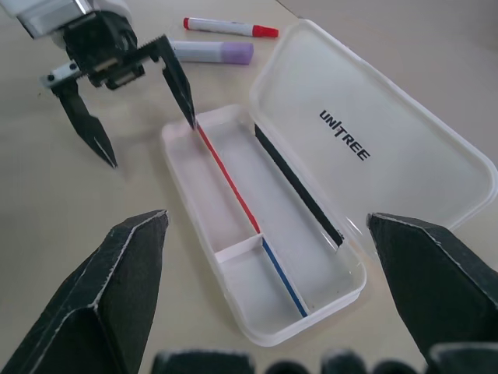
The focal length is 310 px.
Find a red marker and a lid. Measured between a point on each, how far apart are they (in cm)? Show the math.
Red marker: at (191, 23), depth ≈ 40.2 cm
Lid: at (366, 148), depth ≈ 20.0 cm
Gap across the image ≈ 24.2 cm
Depth gap = 40.2 - 20.0 = 20.2 cm
Straight-line distance = √(gap across the image² + depth gap²) = √(24.2² + 20.2²) = 31.5 cm
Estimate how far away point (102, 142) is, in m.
0.254
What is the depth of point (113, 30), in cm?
22.1
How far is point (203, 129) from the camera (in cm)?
28.9
